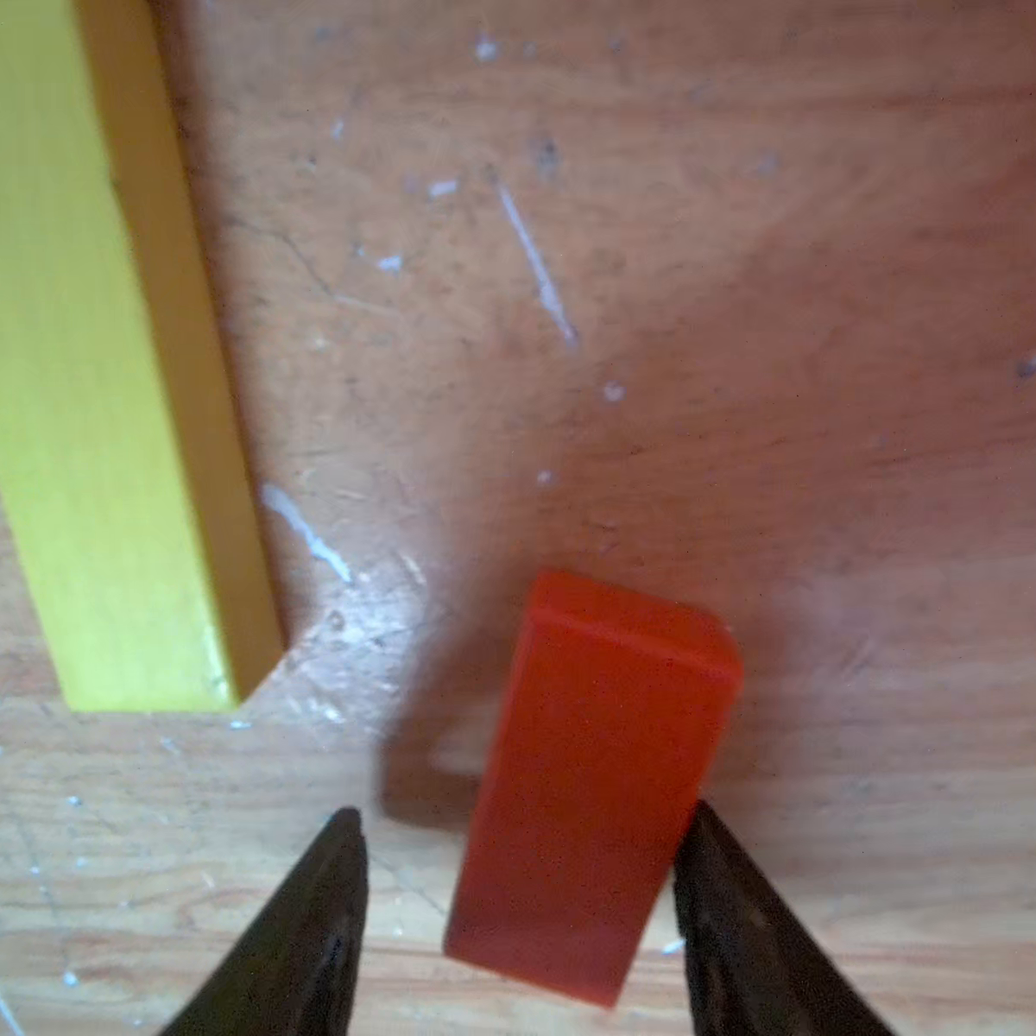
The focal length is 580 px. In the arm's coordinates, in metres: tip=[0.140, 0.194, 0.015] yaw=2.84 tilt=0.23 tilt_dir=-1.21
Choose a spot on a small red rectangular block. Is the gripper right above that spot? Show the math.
Small red rectangular block: at (597, 772)
Where the gripper would land: (525, 840)
Gap right in the image ≈ 0.011 m
Gap up in the image ≈ 0.020 m
Image right, in the arm's axes = (cos(yaw), sin(yaw)) = (cos(2.84), sin(2.84)) = (-0.955, 0.297)
Image up, in the arm's axes = (-sin(yaw), cos(yaw)) = (-0.297, -0.955)
Move = gap right × image right + gap up × image up = 0.011 × (-0.955, 0.297) + 0.020 × (-0.297, -0.955) = (-0.016, -0.016) m
Target = tip + move = (0.140, 0.194) + (-0.016, -0.016) = (0.124, 0.178) m
Length of the move = √((-0.016)² + (-0.016)²) = 0.023 m
Lined up (within 0.02 m)? 0.023 ≥ 0.02, so no
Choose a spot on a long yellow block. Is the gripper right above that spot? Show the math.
Long yellow block: at (66, 360)
Where the gripper would land: (525, 840)
Gap right in the image ≈ -0.060 m
Gap up in the image ≈ 0.071 m
Image right, in the arm's axes = (cos(yaw), sin(yaw)) = (cos(2.84), sin(2.84)) = (-0.955, 0.297)
Image up, in the arm's axes = (-sin(yaw), cos(yaw)) = (-0.297, -0.955)
Move = gap right × image right + gap up × image up = -0.060 × (-0.955, 0.297) + 0.071 × (-0.297, -0.955) = (0.036, -0.086) m
Target = tip + move = (0.140, 0.194) + (0.036, -0.086) = (0.176, 0.108) m
Length of the move = √(0.036² + (-0.086)²) = 0.093 m
Lined up (within 0.02 m)? 0.093 ≥ 0.02, so no
